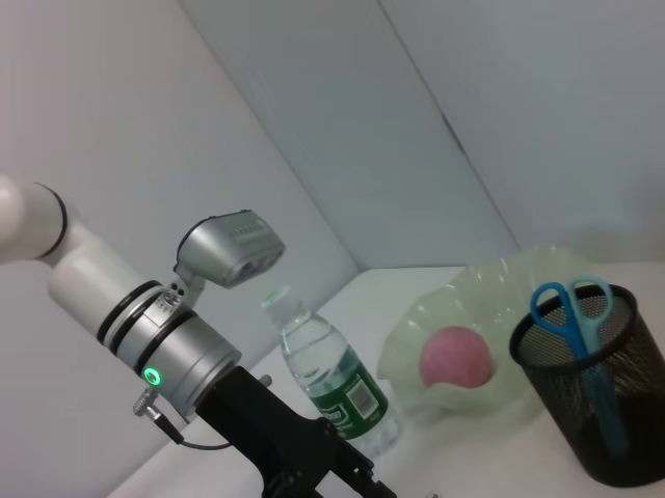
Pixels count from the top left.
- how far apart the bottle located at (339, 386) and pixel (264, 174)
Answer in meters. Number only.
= 0.531
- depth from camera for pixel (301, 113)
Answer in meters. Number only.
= 0.903
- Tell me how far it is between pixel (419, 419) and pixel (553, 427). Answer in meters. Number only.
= 0.145
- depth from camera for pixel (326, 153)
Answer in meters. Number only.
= 0.922
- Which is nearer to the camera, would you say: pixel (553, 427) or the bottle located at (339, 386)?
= pixel (553, 427)
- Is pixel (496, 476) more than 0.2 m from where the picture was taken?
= yes
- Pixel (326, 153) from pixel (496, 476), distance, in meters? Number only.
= 0.563
